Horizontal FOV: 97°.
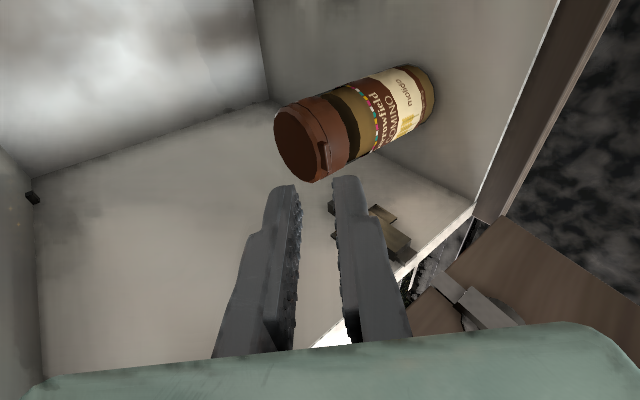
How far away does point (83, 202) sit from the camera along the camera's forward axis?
0.235 metres

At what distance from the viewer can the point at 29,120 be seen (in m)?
0.246

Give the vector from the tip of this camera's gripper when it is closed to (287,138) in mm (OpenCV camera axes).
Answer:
(-18, -23, 31)

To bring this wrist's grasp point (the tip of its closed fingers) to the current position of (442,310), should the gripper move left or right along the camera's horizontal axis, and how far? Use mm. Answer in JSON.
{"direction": "right", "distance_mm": 67}

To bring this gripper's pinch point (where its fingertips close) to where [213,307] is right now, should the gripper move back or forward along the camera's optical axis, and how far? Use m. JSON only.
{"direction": "forward", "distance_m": 0.024}

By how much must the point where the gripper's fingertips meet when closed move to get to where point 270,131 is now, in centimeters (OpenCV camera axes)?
(-5.3, -6.3, 18.0)

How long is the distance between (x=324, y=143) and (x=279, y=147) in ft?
0.151

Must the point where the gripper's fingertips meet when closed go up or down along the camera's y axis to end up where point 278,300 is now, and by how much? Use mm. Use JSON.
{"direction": "down", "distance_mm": 37}

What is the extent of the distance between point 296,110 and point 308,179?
0.040 m

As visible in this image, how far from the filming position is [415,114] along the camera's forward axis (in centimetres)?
18.8

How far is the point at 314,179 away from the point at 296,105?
0.042 m

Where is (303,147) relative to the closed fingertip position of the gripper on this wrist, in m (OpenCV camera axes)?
(-0.008, -0.016, 0.021)

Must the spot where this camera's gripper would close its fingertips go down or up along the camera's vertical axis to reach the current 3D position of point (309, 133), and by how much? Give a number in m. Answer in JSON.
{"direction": "up", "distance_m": 0.021}

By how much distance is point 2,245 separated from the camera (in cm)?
16.3

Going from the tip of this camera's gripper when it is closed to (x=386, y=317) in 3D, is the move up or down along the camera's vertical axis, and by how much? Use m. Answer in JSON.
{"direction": "down", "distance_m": 0.037}

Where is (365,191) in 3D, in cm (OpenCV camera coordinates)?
(3.7, -0.7, 22.9)

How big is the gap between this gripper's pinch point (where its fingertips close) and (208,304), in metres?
0.098

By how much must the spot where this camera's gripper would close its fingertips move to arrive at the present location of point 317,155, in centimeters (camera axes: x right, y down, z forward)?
(0.0, -1.0, 1.5)

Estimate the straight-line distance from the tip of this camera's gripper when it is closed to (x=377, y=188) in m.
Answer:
0.108

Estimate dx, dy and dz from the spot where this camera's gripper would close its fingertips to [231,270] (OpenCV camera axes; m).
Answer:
(-0.054, 0.057, 0.043)
